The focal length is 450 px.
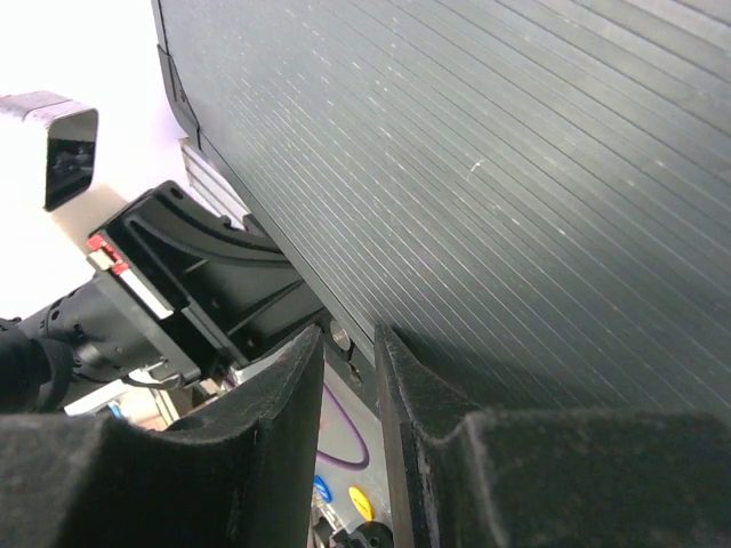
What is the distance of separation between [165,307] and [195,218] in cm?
5.0

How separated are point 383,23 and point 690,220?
7.3cm

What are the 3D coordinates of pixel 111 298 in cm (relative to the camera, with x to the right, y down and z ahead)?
(-11.8, 1.0, 20.3)

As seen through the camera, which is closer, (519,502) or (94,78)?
(519,502)

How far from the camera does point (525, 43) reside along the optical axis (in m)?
0.07

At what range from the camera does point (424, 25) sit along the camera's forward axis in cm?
8.8

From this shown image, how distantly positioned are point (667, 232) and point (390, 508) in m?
0.53

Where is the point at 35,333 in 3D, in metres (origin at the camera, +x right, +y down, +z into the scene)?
(-0.170, 0.029, 0.226)

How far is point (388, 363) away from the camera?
0.11 meters

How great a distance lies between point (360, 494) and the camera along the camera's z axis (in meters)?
0.59

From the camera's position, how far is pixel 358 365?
16.33 inches

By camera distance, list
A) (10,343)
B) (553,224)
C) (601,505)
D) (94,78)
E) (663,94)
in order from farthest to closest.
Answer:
(94,78) → (10,343) → (553,224) → (663,94) → (601,505)

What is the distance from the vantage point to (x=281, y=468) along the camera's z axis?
0.08 metres

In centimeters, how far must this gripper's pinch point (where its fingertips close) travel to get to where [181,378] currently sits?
12.4

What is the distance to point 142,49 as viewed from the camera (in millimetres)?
519

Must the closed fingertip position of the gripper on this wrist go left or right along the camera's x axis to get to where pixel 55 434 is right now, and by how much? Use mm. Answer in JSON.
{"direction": "left", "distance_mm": 18}

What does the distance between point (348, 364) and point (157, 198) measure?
0.25 m

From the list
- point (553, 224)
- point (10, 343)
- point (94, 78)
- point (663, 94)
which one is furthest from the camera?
point (94, 78)

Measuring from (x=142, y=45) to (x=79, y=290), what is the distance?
420 mm

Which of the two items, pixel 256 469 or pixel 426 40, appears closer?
pixel 256 469

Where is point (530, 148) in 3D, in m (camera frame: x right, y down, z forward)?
(0.029, -0.023, 0.080)

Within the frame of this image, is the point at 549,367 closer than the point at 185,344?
Yes

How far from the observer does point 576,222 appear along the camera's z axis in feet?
0.26

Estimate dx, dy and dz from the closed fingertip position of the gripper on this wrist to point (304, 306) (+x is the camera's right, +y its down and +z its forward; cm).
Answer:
(-2.9, -0.4, 9.3)

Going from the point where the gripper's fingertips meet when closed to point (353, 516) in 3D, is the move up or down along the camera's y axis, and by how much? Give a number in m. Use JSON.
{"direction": "down", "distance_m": 0.336}

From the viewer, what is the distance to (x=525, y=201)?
0.278 feet

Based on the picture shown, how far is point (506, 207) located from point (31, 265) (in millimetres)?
667
